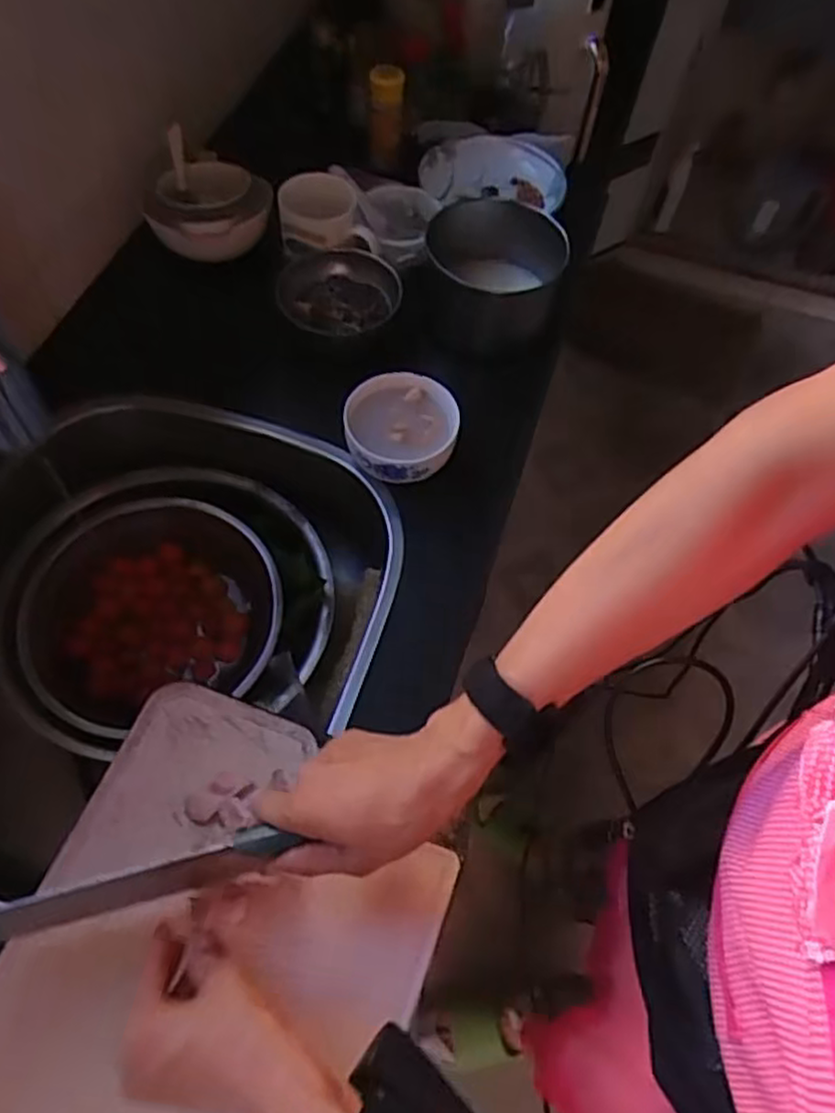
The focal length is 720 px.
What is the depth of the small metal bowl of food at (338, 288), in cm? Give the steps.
Opposite edges: (274, 294), (402, 294)
Physical size ≈ 12.8 cm
Size in pixels = 402 − 274 = 128 px
Distance from the camera = focal length × physical size / size in pixels = 720 × 12.8 / 128 = 72.0 cm
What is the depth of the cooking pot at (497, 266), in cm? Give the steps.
Opposite edges: (490, 197), (489, 356)
Physical size ≈ 16.4 cm
Size in pixels = √((490 − 489)² + (356 − 197)²) = 159 px
Distance from the camera = focal length × physical size / size in pixels = 720 × 16.4 / 159 = 74.3 cm
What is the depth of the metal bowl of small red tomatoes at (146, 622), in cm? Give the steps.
Opposite edges: (14, 620), (282, 620)
Physical size ≈ 25.0 cm
Size in pixels = 282 − 14 = 268 px
Distance from the camera = focal length × physical size / size in pixels = 720 × 25.0 / 268 = 67.2 cm
